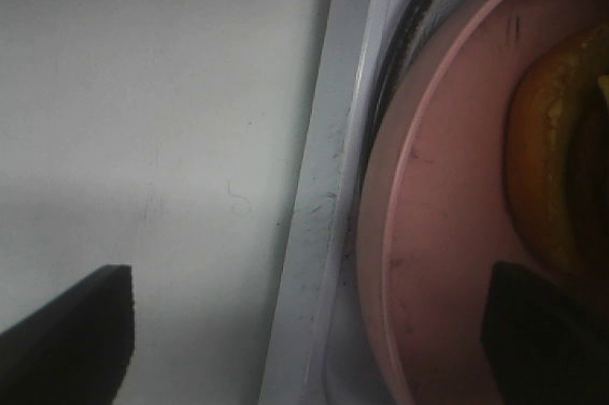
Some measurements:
Query: Does the burger at (590, 174) lie left or right of the jaws?
(A) left
(B) right
Result: B
Query: How far forward is the burger at (590, 174), measured from the fingertips along where the gripper points?
(A) 8.7 centimeters
(B) 15.5 centimeters
(C) 27.5 centimeters
(D) 49.1 centimeters
Result: A
Query: Determine if the end effector, advanced 20 centimeters along its pointing direction, would still be short of the pink plate at (439, 283).
(A) No
(B) Yes
Result: A
